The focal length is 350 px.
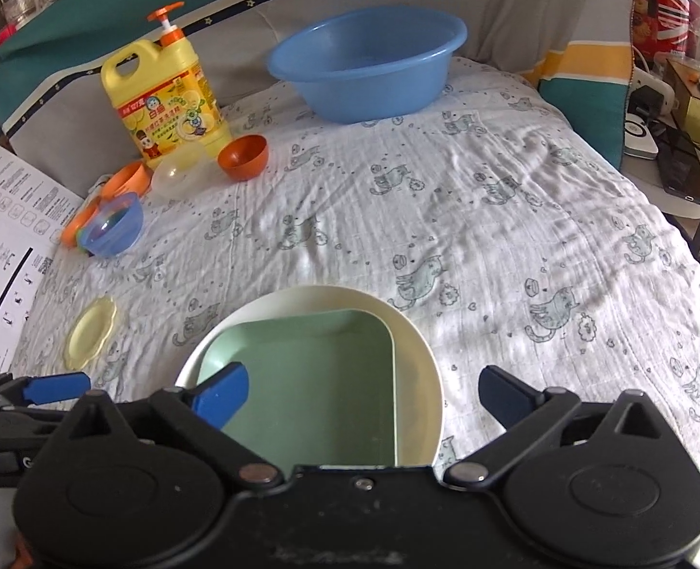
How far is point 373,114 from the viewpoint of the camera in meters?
0.41

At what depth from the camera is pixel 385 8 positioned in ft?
1.47

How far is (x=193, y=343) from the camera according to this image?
0.28 meters

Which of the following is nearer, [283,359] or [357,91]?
[283,359]

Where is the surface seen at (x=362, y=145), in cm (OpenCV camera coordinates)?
(1.4, -16.4, 40.2)

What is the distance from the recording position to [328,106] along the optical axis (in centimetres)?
41.5

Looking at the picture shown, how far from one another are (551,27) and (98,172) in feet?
3.09

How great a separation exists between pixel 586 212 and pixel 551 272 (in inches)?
3.16

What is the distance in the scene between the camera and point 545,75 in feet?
1.45

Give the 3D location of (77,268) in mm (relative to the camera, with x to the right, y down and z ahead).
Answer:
(-423, -23, 437)

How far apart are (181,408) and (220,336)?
0.19 m

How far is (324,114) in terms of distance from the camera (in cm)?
43.9

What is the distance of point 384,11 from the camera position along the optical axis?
0.45 metres

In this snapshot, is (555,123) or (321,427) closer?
(321,427)

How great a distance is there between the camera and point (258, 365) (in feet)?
0.81

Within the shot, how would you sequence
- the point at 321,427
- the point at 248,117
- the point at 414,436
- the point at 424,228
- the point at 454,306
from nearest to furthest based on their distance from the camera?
the point at 414,436 < the point at 321,427 < the point at 454,306 < the point at 424,228 < the point at 248,117

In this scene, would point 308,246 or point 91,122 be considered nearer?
point 308,246

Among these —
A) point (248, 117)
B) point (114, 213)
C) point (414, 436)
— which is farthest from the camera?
point (248, 117)

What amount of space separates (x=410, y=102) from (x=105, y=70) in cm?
45.0

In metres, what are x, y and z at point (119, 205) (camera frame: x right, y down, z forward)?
(-0.332, -0.112, 0.430)

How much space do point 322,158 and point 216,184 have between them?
147 millimetres

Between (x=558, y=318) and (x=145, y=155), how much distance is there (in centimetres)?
58.6

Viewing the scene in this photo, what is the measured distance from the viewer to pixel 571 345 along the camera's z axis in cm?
19.7
